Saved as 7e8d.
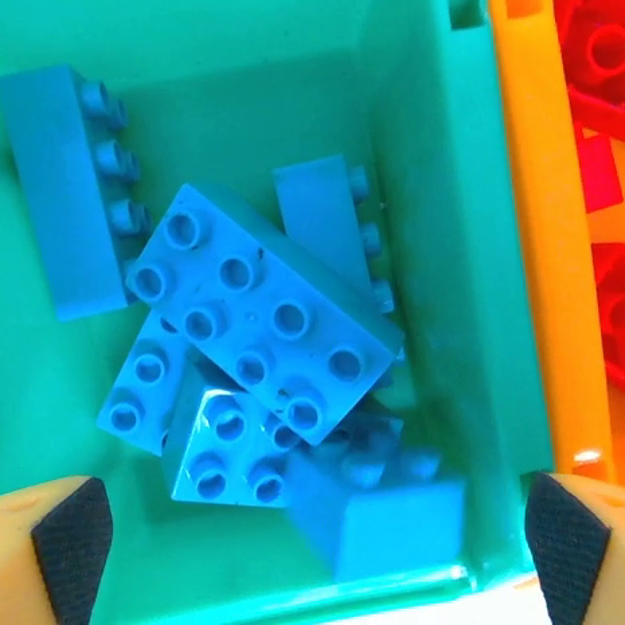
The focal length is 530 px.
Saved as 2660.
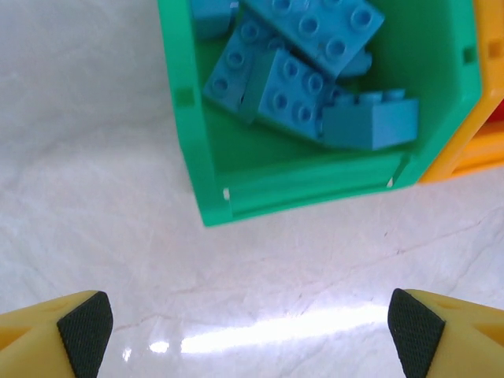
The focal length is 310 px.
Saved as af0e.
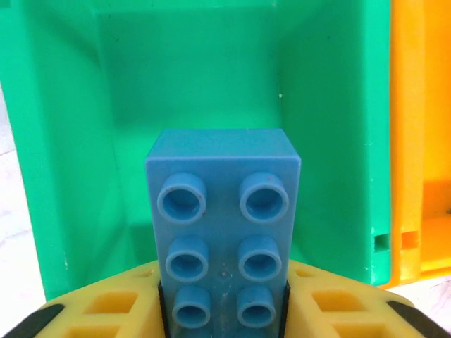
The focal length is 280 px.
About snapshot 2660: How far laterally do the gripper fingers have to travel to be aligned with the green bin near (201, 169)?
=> Maybe 0.019 meters left.
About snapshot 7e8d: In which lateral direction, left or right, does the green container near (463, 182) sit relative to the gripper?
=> Hmm, right.
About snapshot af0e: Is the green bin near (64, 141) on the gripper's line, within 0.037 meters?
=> No
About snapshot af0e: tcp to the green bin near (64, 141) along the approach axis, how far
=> Around 0.018 meters to go.
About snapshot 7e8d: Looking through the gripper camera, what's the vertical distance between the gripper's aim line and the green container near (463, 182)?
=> Approximately 0.050 meters up.
